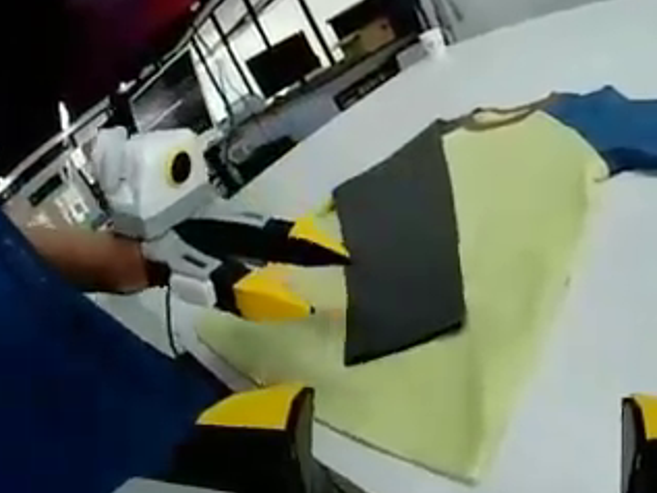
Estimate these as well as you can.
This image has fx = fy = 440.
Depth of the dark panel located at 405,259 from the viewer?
Approx. 13.8 inches
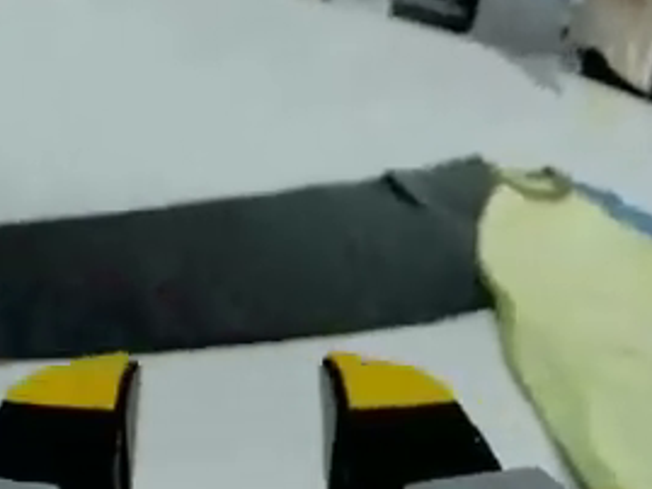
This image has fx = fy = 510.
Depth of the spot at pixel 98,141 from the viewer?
Approx. 13.0 inches
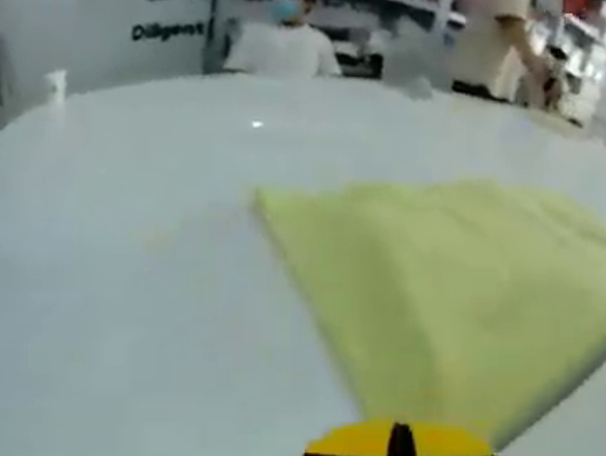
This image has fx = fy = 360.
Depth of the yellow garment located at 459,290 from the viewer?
Approx. 7.5 inches
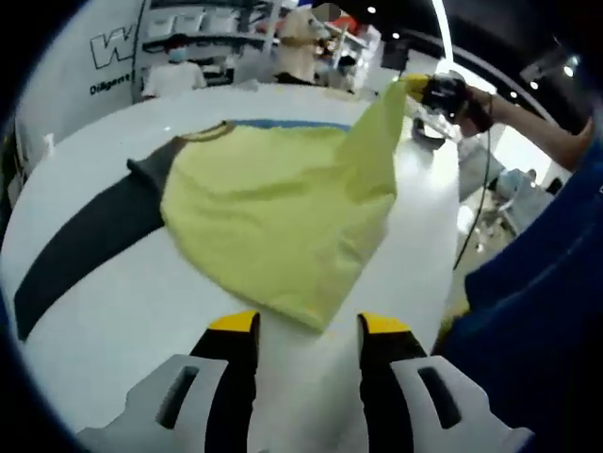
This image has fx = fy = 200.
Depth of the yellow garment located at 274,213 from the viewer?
Approx. 8.2 inches
